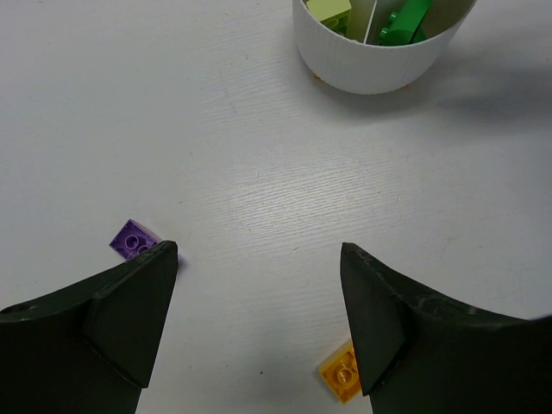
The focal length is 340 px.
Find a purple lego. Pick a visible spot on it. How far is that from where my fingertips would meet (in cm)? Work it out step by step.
Where the fingertips would meet: at (257, 248), depth: about 14.9 cm
Purple lego: at (133, 241), depth: about 31.7 cm
Forward = object depth - fingertip depth = 31.7 - 14.9 = 16.8 cm
Right of the fingertips: about -12.3 cm
Down from the fingertips: about 1.2 cm
Total distance = sqrt(forward^2 + right^2 + down^2) = sqrt(16.8^2 + (-12.3)^2 + 1.2^2) = 20.9 cm
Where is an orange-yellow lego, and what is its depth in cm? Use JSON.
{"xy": [338, 370], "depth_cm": 28.1}
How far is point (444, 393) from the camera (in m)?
0.064
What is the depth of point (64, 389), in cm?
7.1
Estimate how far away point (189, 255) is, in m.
0.329
